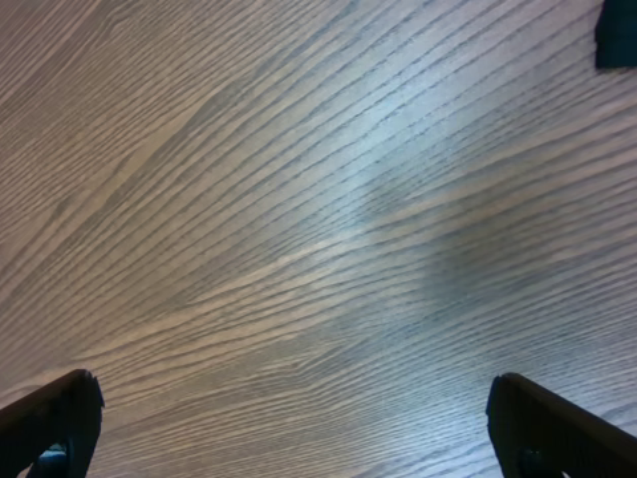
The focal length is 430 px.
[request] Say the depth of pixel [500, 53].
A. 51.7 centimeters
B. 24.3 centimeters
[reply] B
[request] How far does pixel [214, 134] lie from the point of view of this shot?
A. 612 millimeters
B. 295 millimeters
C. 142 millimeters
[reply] B
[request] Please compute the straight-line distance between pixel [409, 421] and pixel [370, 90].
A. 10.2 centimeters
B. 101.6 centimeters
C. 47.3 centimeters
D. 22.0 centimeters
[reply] D
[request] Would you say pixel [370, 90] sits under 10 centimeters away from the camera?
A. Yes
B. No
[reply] B
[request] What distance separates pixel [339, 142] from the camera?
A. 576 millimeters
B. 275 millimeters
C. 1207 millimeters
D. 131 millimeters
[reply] B
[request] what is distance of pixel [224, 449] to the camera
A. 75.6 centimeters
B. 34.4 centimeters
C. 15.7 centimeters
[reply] B
